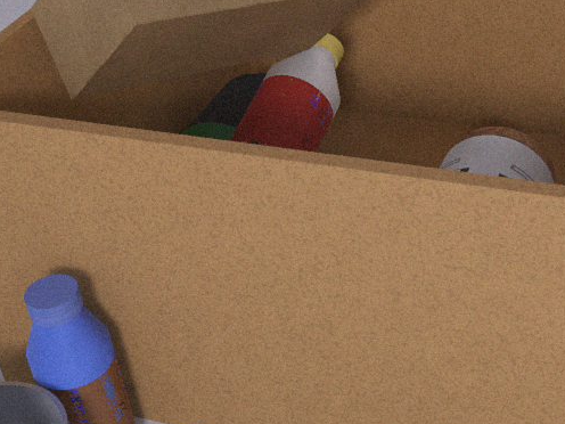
Q: whether the bottle at (81, 374) is farther from the viewer than pixel (342, 49)
(yes/no)
A: no
Q: whether the box at (193, 6) is farther from the viewer than pixel (558, 1)
(yes/no)
A: no
Q: whether pixel (369, 40) is farther from the viewer than pixel (78, 388)
(yes/no)
A: yes
Q: whether pixel (352, 363) is farther from the viewer than pixel (44, 114)
(yes/no)
A: no
Q: How much distance separates the camera from pixel (131, 192)?
A: Measured from the camera, pixel (131, 192) is 586 millimetres away.
Q: How far is it from the bottle at (81, 374) over to the box at (193, 6)?
A: Measured in 3D, the distance from the bottle at (81, 374) to the box at (193, 6) is 221 millimetres.
